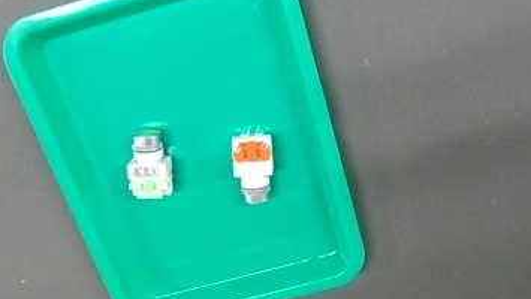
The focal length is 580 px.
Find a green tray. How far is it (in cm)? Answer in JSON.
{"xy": [198, 53], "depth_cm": 53.7}
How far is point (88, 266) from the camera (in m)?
0.616
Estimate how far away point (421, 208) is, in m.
0.598
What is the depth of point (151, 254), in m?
0.612
